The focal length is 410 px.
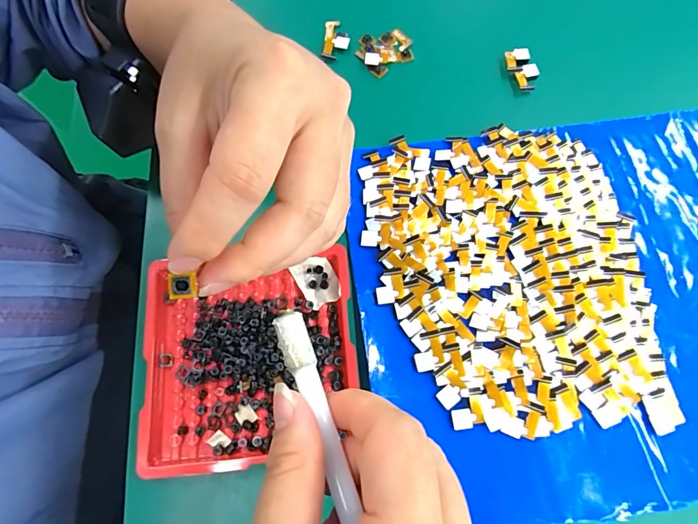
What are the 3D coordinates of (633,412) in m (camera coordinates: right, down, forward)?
(0.129, 0.068, 0.184)

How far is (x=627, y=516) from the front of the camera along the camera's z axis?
6.80 inches

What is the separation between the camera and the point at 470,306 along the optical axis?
203 millimetres

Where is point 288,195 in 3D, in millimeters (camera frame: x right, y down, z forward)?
(-19, -21, 131)

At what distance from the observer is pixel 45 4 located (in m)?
0.21

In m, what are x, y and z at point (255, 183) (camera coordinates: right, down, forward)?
(-0.026, -0.022, 0.114)

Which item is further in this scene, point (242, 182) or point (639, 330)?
point (639, 330)

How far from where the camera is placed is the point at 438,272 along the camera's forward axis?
20.6 cm

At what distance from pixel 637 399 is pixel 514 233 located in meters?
0.09

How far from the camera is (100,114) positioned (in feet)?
0.66

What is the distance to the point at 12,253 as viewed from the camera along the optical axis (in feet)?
0.62

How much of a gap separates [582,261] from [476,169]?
73 millimetres

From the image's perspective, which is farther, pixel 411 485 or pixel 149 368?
pixel 149 368

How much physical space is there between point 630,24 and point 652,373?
1.049ft

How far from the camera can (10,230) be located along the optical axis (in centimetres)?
19.3

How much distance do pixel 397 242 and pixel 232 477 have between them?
138mm

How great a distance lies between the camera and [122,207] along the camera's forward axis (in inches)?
12.67

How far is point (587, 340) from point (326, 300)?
128mm

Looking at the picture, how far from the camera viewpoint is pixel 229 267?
132 mm

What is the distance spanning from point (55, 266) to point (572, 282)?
259 mm

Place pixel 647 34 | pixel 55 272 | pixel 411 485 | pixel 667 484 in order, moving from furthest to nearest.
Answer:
1. pixel 647 34
2. pixel 55 272
3. pixel 667 484
4. pixel 411 485

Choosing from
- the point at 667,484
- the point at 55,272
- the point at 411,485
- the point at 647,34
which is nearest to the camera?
the point at 411,485

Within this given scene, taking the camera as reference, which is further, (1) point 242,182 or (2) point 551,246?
(2) point 551,246
